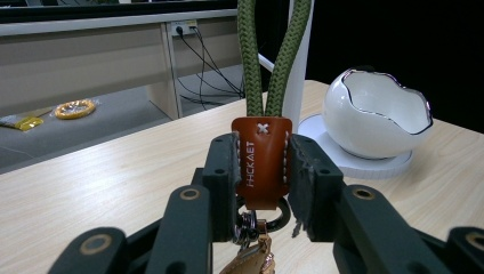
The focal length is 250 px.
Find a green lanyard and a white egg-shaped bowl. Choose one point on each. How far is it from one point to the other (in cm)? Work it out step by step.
Green lanyard: pixel (245, 19), depth: about 10.2 cm
White egg-shaped bowl: pixel (377, 117), depth: about 27.6 cm
Gap across the image: about 15.2 cm
Depth gap = 27.6 - 10.2 = 17.4 cm
Straight-line distance = sqrt(gap across the image^2 + depth gap^2) = sqrt(15.2^2 + 17.4^2) = 23.1 cm
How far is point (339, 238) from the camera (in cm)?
7.4
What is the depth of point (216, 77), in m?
2.094
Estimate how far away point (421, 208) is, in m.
0.278
